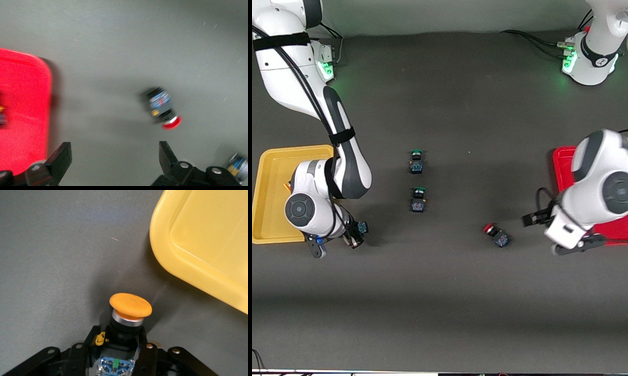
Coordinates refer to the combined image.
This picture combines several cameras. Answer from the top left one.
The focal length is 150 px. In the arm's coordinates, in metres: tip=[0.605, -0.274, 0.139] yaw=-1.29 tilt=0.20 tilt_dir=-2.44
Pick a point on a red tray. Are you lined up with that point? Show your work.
Red tray: pixel (23, 116)
Where the gripper would land: (113, 108)
Gap right in the picture ≈ -0.175 m
Gap up in the picture ≈ -0.011 m
Picture right, in the arm's axes = (cos(yaw), sin(yaw)) = (cos(-1.29), sin(-1.29)) = (0.277, -0.961)
Picture up, in the arm's axes = (-sin(yaw), cos(yaw)) = (0.961, 0.277)
Move = gap right × picture right + gap up × picture up = -0.175 × (0.277, -0.961) + (-0.011) × (0.961, 0.277) = (-0.059, 0.165) m
Target = tip + move = (0.605, -0.274) + (-0.059, 0.165) = (0.546, -0.109) m
Length of the move = √((-0.059)² + 0.165²) = 0.175 m
Lined up (within 0.02 m)? 0.175 ≥ 0.02, so no
